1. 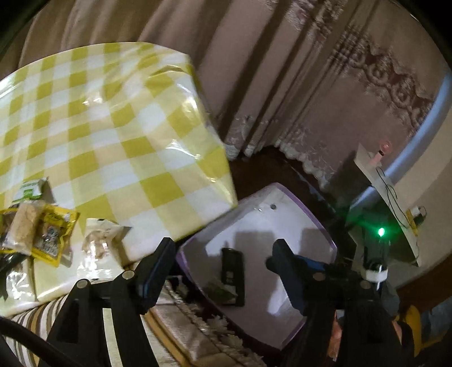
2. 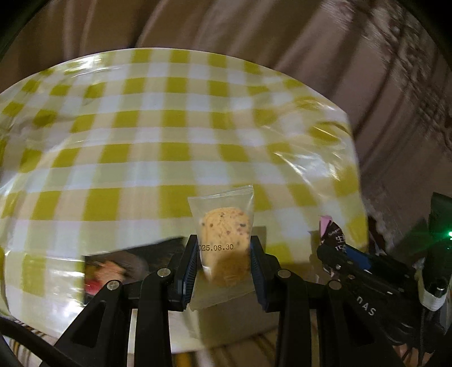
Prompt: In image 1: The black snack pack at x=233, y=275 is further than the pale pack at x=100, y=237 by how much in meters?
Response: Depth difference is 0.161 meters.

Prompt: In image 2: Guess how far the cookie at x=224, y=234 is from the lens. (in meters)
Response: I'd say 0.111 meters.

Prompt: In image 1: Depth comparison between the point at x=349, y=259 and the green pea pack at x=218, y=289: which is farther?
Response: The point at x=349, y=259 sits farther back.

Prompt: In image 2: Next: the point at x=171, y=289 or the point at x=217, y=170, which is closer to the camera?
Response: the point at x=171, y=289

